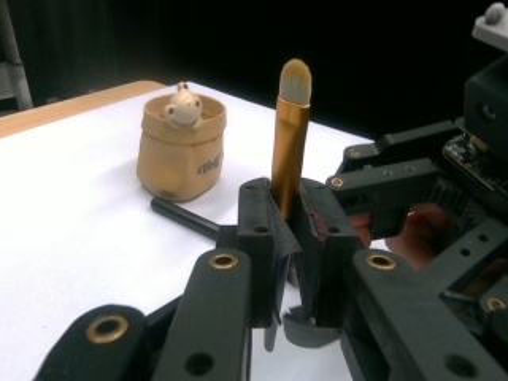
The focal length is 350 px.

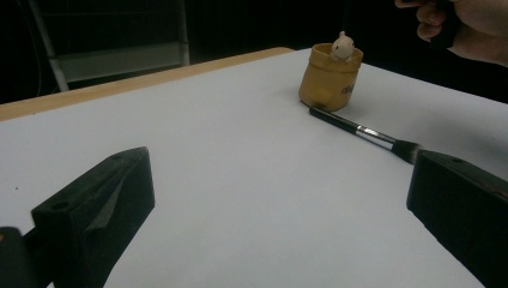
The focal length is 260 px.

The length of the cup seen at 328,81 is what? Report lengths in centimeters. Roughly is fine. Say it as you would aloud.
ten centimetres
